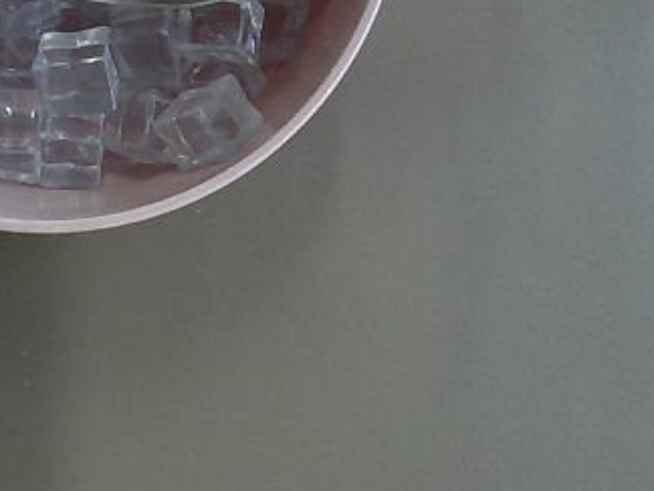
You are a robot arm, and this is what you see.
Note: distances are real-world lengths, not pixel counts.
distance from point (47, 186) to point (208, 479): 129mm.
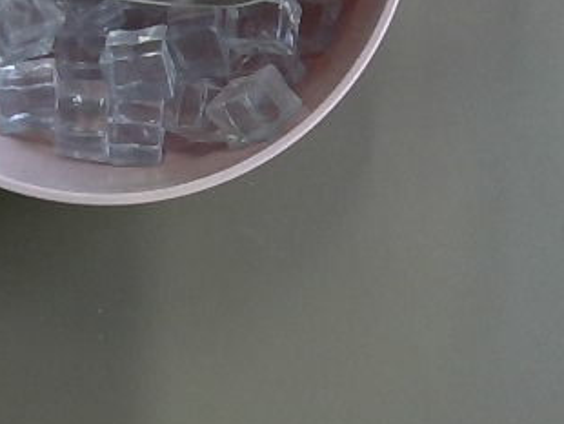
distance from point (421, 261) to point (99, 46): 163mm.
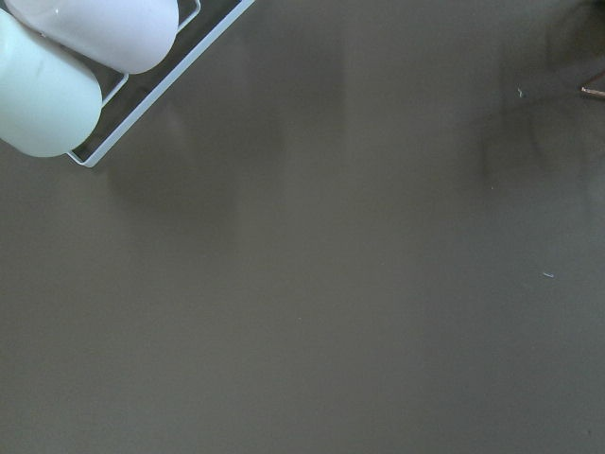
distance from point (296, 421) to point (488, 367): 172mm.
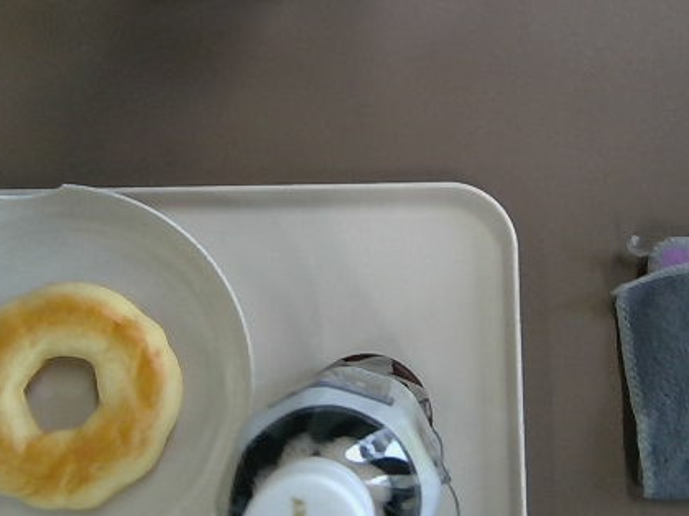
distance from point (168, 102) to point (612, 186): 238mm.
